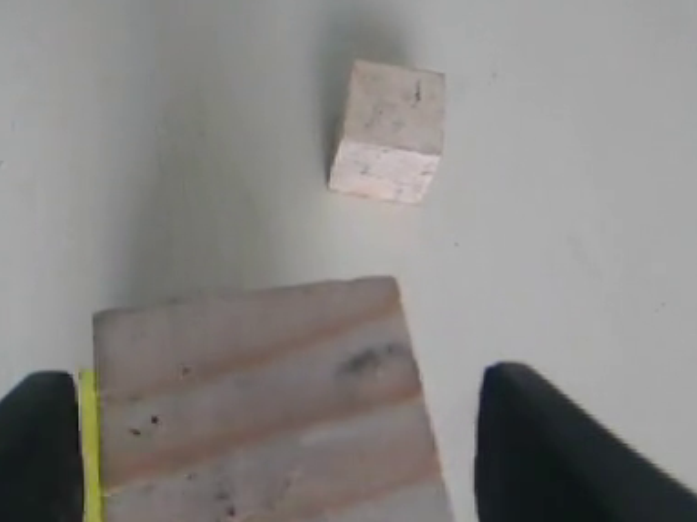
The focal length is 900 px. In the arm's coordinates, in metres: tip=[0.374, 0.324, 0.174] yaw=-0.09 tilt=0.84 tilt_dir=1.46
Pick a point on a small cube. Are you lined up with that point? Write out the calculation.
Small cube: at (387, 156)
Where the gripper would land, going straight down: (276, 452)
Error right in the image: about 0.053 m
Error up in the image: about 0.146 m
Image right, in the arm's axes = (cos(yaw), sin(yaw)) = (cos(-0.09), sin(-0.09)) = (0.996, -0.090)
Image up, in the arm's axes = (-sin(yaw), cos(yaw)) = (0.090, 0.996)
Move = error right * image right + error up * image up = 0.053 * (0.996, -0.090) + 0.146 * (0.090, 0.996) = (0.066, 0.141) m
Goal = tip + move = (0.374, 0.324) + (0.066, 0.141) = (0.440, 0.465) m
Length of the move = sqrt(0.066^2 + 0.141^2) = 0.156 m
Lined up (within 0.02 m)? 0.156 >= 0.02, so no
